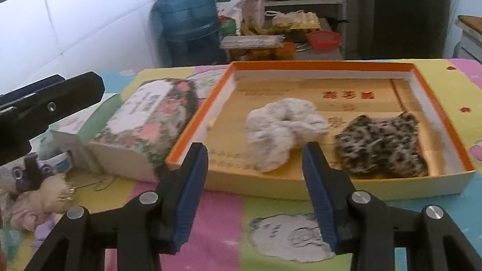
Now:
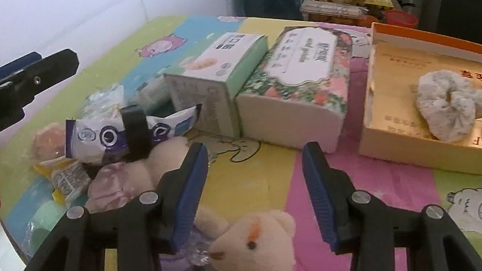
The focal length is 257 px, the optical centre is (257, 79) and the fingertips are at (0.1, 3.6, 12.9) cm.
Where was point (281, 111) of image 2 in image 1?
[111, 153]
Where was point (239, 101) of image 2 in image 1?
[89, 147]
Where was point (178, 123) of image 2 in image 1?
[56, 164]
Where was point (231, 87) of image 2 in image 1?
[83, 137]
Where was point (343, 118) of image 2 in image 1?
[146, 156]
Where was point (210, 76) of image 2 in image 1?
[70, 131]
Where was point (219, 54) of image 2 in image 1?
[81, 113]
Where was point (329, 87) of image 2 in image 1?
[140, 133]
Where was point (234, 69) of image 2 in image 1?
[84, 124]
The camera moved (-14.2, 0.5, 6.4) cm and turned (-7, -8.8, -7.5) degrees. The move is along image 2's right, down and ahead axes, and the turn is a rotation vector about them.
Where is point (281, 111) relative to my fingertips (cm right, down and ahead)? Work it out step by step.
Match in image 1: (111, 153)
Lens distortion: too large to triangulate
Estimated depth ≈ 19.6 cm
Right of the camera = (x − centre x) × depth / focal length = (281 − 257) × 19.6 / 257 = 1.8 cm
Down from the camera = (y − centre y) × depth / focal length = (111 − 79) × 19.6 / 257 = 2.4 cm
Offset = (right, down, depth) − fingertips = (1.8, 2.4, 19.6) − (0.1, 3.6, 12.9) = (1.7, -1.2, 6.7) cm
Would the fingertips close on that exact spot? no
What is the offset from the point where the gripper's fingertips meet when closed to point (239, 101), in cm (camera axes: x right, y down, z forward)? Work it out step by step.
Match in image 1: (89, 147)
Lens distortion: too large to triangulate
Estimated depth ≈ 20.6 cm
Right of the camera = (x − centre x) × depth / focal length = (239 − 257) × 20.6 / 257 = -1.4 cm
Down from the camera = (y − centre y) × depth / focal length = (101 − 79) × 20.6 / 257 = 1.8 cm
Offset = (right, down, depth) − fingertips = (-1.4, 1.8, 20.6) − (0.1, 3.6, 12.9) = (-1.5, -1.8, 7.7) cm
Would the fingertips close on that exact spot? no
